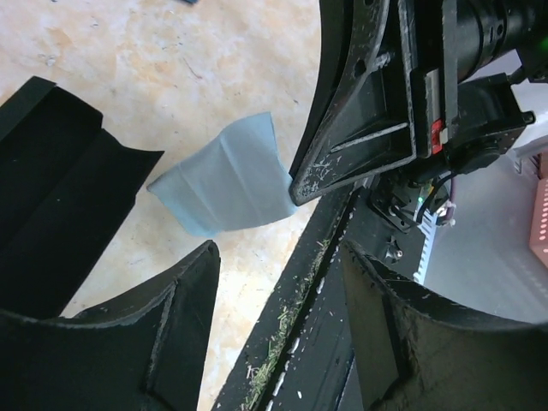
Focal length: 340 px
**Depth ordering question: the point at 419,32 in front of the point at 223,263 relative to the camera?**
yep

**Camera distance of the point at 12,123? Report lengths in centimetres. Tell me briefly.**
Its depth is about 21.2 cm.

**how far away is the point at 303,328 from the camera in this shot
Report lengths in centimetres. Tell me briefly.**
Around 30.7 cm.

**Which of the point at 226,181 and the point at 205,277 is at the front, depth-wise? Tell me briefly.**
The point at 205,277, it seems.

